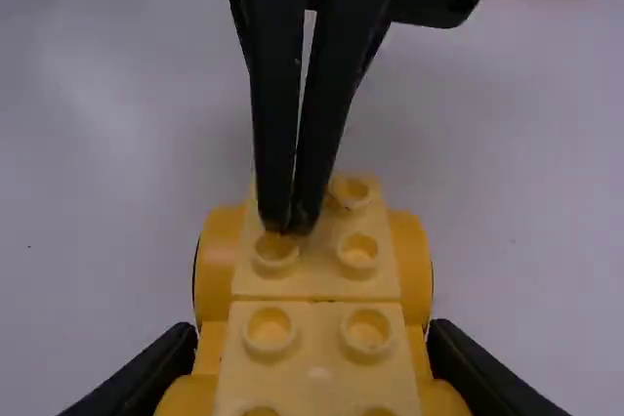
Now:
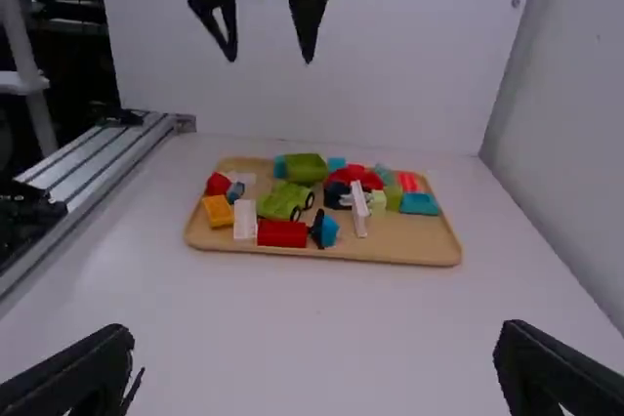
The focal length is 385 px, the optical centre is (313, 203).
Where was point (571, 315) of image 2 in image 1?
out of view
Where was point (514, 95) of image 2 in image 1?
out of view
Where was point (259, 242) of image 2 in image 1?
out of view
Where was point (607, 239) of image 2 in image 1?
out of view
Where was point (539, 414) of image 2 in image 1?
on the gripper
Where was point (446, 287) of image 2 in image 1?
out of view
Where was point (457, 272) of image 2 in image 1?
out of view
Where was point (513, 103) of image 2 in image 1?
out of view
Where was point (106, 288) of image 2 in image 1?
out of view
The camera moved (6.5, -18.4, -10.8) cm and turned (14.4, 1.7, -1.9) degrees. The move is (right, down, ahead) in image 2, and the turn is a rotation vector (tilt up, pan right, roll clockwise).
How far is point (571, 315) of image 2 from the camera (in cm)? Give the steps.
Match in image 1: out of view, so can't triangulate
Depth ≈ 44.8 cm
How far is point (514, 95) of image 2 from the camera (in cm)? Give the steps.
Match in image 1: out of view, so can't triangulate
Depth ≈ 75.4 cm
